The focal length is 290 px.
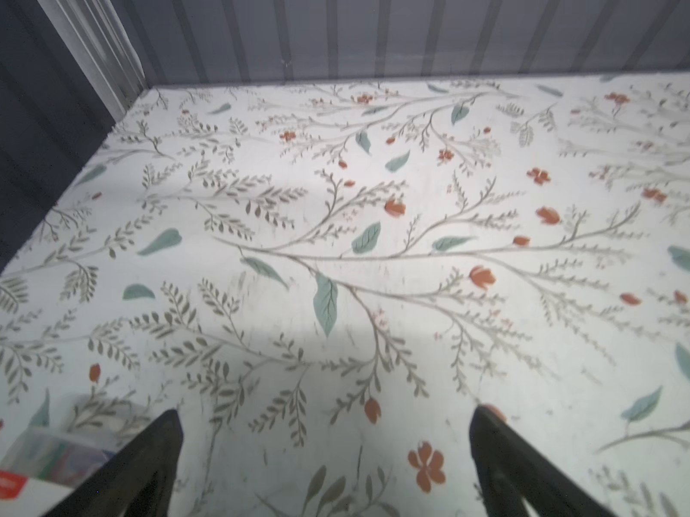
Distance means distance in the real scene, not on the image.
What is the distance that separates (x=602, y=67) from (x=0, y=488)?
1.904ft

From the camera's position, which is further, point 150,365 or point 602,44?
point 602,44

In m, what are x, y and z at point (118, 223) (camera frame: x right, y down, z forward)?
(-0.177, -0.026, 0.212)

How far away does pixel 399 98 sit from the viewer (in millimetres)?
301

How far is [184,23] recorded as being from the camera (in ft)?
1.05

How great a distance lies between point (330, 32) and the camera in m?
0.33

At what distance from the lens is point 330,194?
22.7 cm

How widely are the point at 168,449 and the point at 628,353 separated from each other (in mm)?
216

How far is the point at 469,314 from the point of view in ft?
0.57

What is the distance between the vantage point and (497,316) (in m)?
0.17

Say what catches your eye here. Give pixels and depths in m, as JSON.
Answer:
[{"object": "red label", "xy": [6, 485], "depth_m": 0.105}]

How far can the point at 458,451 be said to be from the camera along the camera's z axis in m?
0.14

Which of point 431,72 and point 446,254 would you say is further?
point 431,72

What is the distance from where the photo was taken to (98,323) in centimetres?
16.9

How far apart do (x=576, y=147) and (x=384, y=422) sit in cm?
26.1

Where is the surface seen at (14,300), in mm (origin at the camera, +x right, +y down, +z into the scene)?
(-221, 26, 176)

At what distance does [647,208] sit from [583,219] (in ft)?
0.15

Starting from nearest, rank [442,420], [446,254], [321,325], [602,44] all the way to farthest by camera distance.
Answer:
[442,420] → [321,325] → [446,254] → [602,44]
